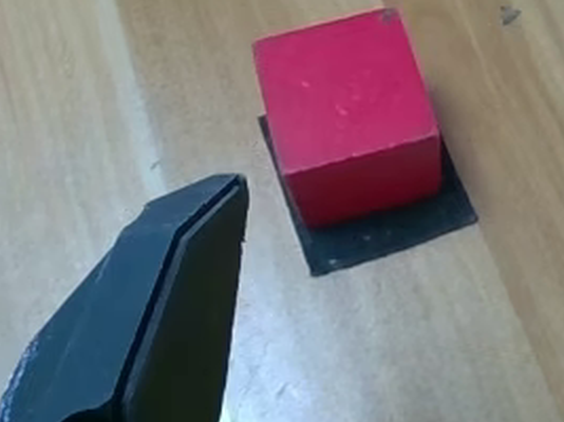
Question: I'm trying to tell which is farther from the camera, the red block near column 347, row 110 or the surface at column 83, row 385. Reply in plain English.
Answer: Of the red block near column 347, row 110 and the surface at column 83, row 385, the one with the larger depth is the red block near column 347, row 110.

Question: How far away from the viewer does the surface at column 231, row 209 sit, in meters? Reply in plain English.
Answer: Seen from the camera, the surface at column 231, row 209 lies at a depth of 0.116m.

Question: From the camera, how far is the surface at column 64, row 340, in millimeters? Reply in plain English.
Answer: The surface at column 64, row 340 has a depth from the camera of 89mm.

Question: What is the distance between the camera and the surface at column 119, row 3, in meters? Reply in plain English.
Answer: The camera sees the surface at column 119, row 3 at a depth of 0.288m.

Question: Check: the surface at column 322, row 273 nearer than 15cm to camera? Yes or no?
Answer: no

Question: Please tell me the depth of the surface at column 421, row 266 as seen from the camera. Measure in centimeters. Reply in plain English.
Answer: The surface at column 421, row 266 lies at roughly 23.5cm from the camera.

